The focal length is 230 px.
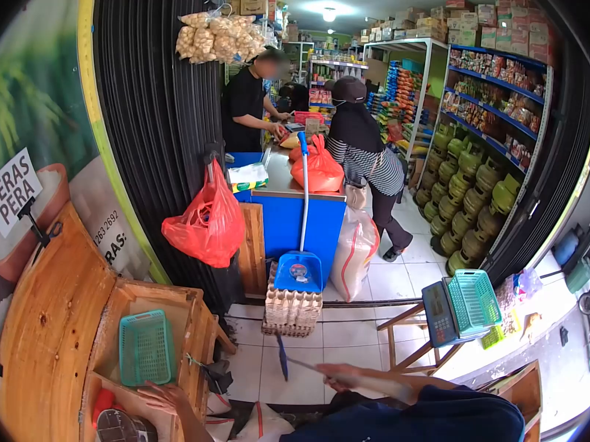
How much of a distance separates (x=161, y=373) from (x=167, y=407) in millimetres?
260

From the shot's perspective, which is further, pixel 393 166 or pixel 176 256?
pixel 393 166

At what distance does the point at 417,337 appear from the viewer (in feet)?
4.200

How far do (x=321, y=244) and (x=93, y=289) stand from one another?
1.146 meters

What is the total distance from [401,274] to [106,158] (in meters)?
2.095

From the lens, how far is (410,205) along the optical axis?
249.8 centimetres

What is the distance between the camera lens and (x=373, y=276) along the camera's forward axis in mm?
1761

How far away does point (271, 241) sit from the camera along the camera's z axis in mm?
1305

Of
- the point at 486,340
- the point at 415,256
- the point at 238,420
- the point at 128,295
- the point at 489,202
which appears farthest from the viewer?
the point at 415,256

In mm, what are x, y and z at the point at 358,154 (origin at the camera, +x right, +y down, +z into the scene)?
(371, -389, 1246)

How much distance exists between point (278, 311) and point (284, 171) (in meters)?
0.770

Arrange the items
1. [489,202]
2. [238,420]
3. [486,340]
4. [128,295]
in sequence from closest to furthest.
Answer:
[128,295] → [238,420] → [486,340] → [489,202]

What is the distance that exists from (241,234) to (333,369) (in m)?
0.676

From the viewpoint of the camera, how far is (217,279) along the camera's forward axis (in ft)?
3.896

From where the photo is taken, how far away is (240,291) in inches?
59.32

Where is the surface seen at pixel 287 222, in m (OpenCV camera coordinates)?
(-0.039, 0.008, 1.210)

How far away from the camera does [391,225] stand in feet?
5.555

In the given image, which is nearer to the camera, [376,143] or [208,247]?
[208,247]

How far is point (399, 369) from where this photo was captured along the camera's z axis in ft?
3.257

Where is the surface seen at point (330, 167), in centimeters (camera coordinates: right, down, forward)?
(17.4, -26.1, 106.7)

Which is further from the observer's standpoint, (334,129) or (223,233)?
(334,129)

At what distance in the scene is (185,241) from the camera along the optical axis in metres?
0.726

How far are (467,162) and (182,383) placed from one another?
7.565ft
